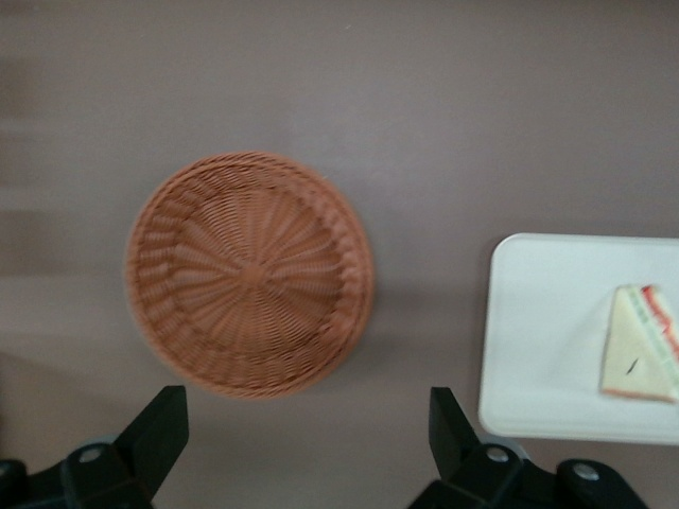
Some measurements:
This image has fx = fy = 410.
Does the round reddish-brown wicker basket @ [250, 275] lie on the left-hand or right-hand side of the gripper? Left.
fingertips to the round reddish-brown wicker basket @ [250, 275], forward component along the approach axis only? 35.6 cm.
